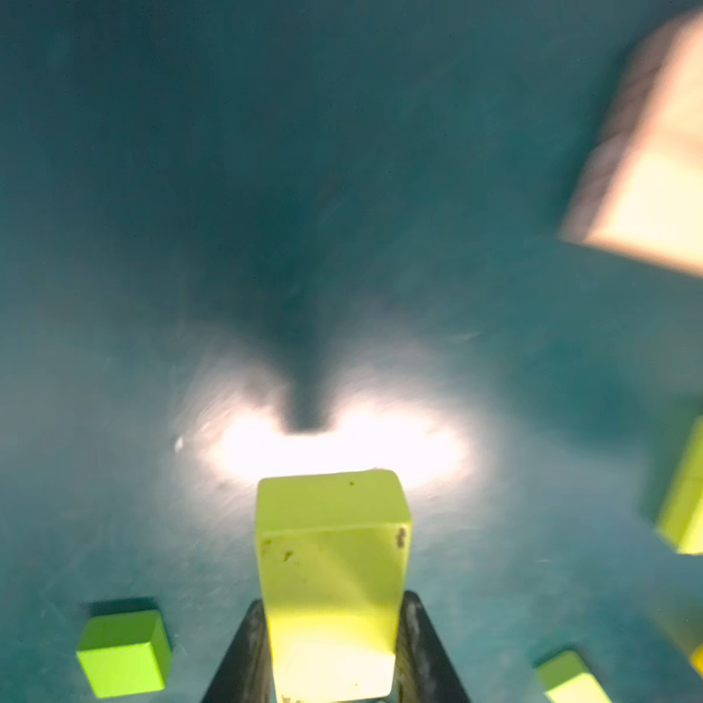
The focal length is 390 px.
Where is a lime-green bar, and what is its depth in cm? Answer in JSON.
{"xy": [334, 523], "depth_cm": 7.9}
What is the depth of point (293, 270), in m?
0.125
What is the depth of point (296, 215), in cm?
11.8
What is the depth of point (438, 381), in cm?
14.6
